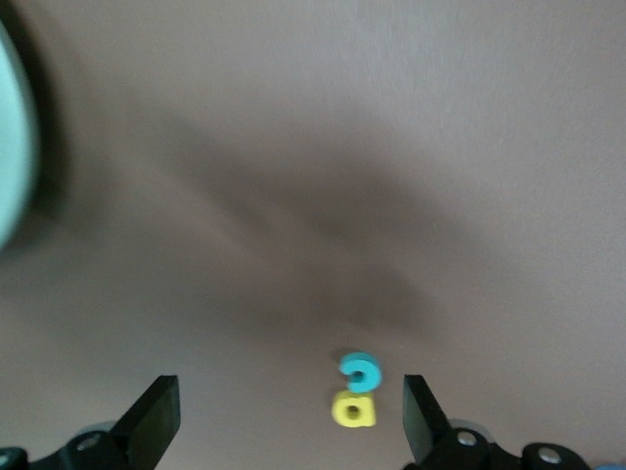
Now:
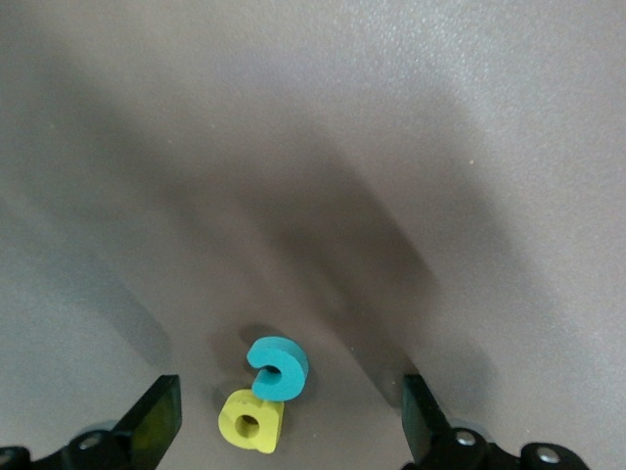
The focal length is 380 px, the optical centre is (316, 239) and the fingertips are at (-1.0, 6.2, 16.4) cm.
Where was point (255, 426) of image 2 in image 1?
[358, 411]
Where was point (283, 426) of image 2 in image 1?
[376, 407]
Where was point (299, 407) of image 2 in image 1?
[382, 393]
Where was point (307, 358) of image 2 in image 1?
[377, 361]
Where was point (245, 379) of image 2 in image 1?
[343, 382]
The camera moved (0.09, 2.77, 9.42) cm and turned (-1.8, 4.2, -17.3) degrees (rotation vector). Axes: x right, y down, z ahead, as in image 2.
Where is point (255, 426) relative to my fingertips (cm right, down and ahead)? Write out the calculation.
In image 1: (358, 411)
Lens distortion: small
Corrected for the turn = (358, 411) rotated by (1.8, -4.2, 17.3) degrees = (280, 397)
Disparity in y = 397 − 426 = -29 px
Pixels from centre = 397 − 239 = 158 px
Depth = (focal length × move down − pixels from centre × move ahead) / disparity = (380 × 2.77 − 158 × 9.42) / (-29) = (1052.6 − 1488.36) / (-29) = -435.76 / (-29) = 15.0 cm
Right of the camera = (x − centre x) × depth / focal length = (255 − 316) × 15.0 / 380 = -2.4 cm
Down from the camera = (y − centre y) × depth / focal length = (426 − 239) × 15.0 / 380 = 7.4 cm
Offset = (right, down, depth) − fingertips = (-2.4, 7.4, 15.0) − (-1.0, 6.2, 16.4) = (-1.4, 1.2, -1.4) cm
If I closed now, would that point be between the fingertips? maybe
